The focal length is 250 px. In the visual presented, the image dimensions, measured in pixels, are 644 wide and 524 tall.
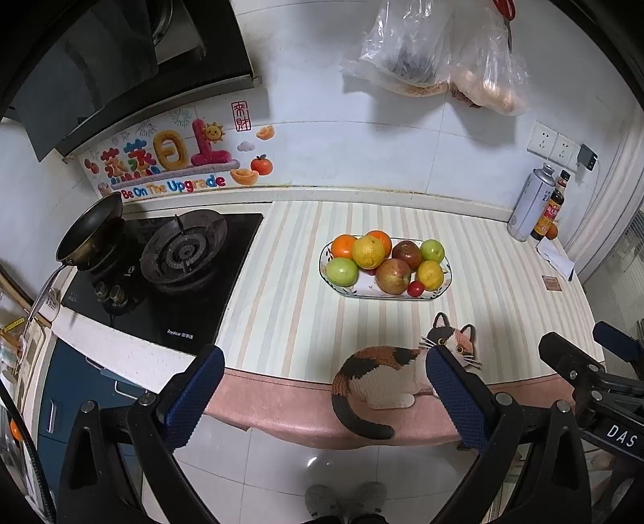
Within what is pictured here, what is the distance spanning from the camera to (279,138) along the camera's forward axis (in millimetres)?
534

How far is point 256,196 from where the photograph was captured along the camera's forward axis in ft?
2.192

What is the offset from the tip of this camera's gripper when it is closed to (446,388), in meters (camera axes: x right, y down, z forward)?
(0.052, 0.014, -0.043)

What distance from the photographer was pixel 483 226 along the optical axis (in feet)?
1.951

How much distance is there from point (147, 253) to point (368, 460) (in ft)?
3.717

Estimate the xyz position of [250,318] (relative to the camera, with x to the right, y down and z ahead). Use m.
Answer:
(-0.140, 0.085, 0.454)

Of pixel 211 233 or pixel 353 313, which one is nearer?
pixel 353 313

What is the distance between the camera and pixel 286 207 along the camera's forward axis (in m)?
0.656

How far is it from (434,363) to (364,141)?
0.551 m

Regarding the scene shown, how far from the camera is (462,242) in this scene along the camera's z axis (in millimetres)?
560

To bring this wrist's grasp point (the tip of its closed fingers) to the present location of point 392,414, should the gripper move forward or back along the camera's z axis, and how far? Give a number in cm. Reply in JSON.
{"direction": "forward", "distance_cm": 20.6}

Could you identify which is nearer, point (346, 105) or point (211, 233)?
point (346, 105)

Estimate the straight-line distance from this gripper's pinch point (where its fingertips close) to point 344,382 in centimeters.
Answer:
28.5

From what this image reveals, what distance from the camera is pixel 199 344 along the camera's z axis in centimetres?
41.6

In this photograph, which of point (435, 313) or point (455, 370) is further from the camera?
point (435, 313)

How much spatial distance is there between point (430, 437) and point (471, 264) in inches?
15.54

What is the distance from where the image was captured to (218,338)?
428 millimetres

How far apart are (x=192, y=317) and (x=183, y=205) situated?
445mm

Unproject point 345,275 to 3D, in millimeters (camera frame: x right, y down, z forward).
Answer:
(39, 2, 448)

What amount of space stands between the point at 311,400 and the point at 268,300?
212mm

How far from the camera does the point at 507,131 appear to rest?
40.3cm

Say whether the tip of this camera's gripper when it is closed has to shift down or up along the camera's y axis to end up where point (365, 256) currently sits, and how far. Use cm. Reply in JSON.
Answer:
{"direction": "up", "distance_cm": 6.6}

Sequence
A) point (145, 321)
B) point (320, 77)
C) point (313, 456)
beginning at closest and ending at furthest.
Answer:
point (320, 77)
point (145, 321)
point (313, 456)

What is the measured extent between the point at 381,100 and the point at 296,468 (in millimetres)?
1319

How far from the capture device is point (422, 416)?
12.91 inches

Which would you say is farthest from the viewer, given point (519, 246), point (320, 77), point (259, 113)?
point (519, 246)

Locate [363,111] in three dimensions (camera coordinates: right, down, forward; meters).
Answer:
(0.088, -0.360, 0.458)
